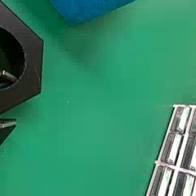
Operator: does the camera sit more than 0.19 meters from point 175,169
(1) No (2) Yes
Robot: 2
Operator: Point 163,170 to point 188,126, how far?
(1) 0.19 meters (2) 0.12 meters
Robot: 2
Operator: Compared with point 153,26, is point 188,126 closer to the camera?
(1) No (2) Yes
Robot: 1
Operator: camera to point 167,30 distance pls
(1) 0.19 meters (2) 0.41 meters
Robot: 2
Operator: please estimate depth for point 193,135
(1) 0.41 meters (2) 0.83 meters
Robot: 1
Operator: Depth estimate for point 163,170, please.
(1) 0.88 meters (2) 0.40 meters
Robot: 2
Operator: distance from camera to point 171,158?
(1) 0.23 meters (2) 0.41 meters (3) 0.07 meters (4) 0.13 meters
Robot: 2
